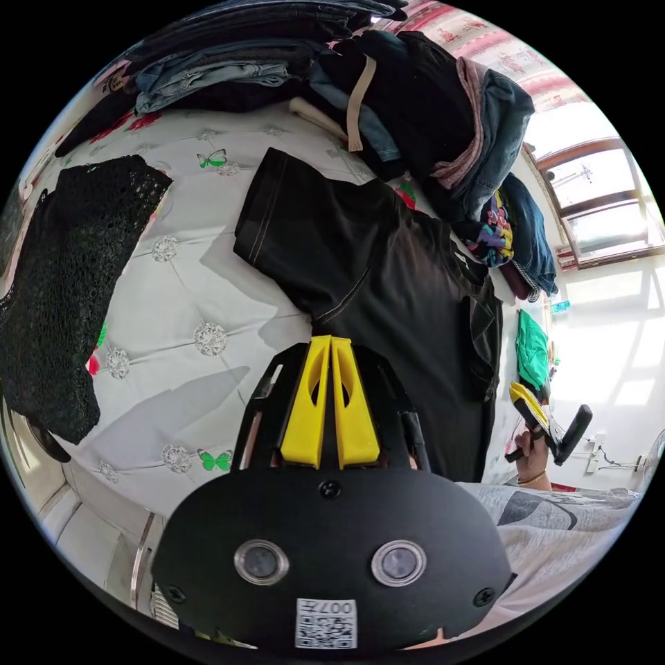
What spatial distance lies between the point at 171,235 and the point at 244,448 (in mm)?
267

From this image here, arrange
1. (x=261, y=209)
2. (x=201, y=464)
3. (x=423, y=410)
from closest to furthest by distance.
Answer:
(x=201, y=464)
(x=261, y=209)
(x=423, y=410)

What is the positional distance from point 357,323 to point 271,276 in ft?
0.41

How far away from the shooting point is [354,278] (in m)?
0.26

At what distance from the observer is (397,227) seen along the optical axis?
11.20 inches

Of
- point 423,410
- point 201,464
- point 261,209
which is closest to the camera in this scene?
point 201,464

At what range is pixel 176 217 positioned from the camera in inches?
6.92

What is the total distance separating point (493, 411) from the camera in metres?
0.41

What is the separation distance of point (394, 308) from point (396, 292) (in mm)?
27

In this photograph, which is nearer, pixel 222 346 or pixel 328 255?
pixel 222 346

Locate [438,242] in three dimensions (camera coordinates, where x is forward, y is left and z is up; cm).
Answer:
(35.2, -22.4, 20.2)

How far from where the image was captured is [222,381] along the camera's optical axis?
0.639 ft

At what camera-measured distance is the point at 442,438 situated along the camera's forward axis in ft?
1.04

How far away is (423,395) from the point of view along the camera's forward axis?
30.3cm

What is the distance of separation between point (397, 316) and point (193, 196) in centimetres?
35.0

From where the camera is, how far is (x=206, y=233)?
19.4 centimetres

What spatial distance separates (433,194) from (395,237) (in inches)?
9.40

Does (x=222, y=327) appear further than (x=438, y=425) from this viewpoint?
No

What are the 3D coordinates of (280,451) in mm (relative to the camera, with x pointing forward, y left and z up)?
(62, 19, -41)

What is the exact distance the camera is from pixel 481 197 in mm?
273

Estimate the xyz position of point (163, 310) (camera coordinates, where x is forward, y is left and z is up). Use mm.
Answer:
(171, 196, 31)

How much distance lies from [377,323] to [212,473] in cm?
29.3

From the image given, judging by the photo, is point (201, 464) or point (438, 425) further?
point (438, 425)
